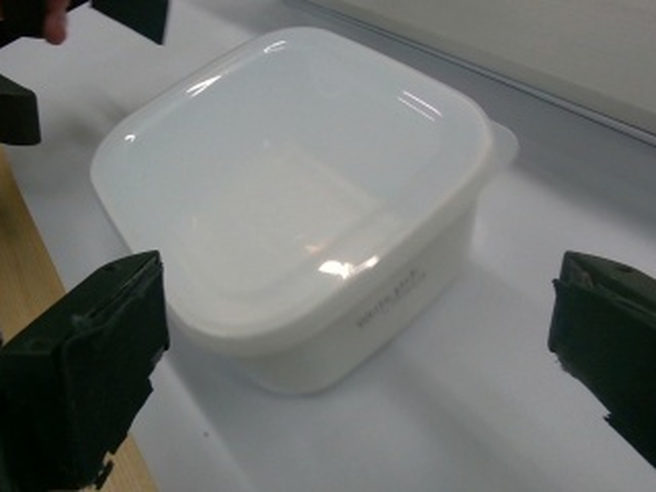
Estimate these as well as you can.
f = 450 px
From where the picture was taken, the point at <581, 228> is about 182 mm away.
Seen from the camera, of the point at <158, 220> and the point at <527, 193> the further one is the point at <527, 193>.
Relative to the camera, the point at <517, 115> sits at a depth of 224 mm.
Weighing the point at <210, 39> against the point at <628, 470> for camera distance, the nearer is the point at <628, 470>.
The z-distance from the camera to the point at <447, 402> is 155 mm.
